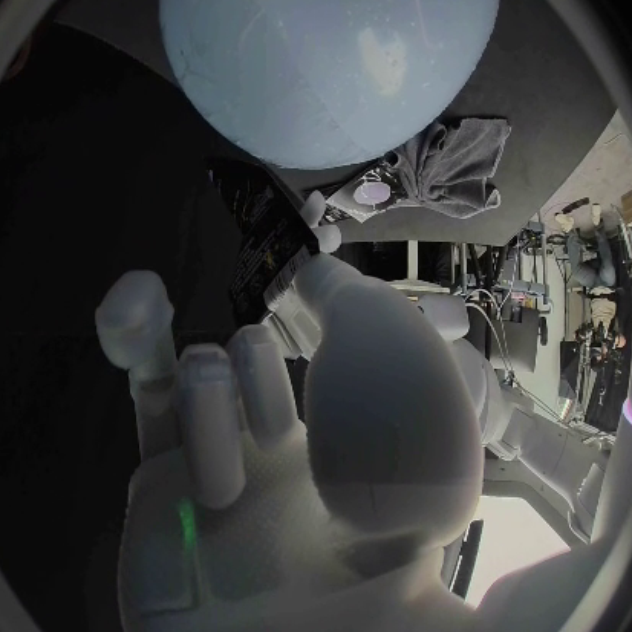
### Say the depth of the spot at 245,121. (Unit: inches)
3.0 in.

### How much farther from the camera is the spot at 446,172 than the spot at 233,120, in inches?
9.2 in.

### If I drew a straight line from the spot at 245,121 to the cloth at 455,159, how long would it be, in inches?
14.4 in.

